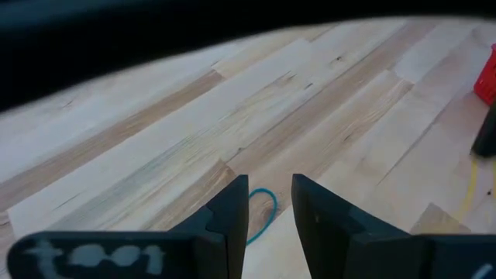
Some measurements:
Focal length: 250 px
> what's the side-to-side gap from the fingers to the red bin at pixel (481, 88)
277 mm to the right.
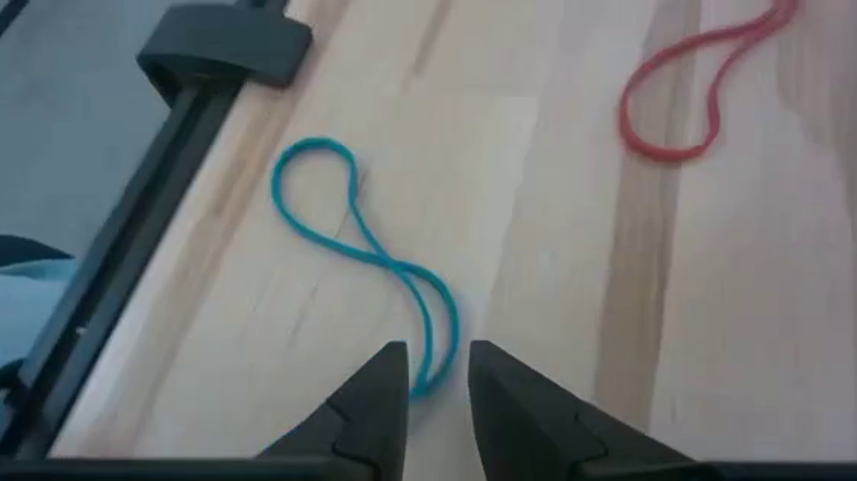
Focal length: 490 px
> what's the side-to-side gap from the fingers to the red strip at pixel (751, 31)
101 mm to the right.
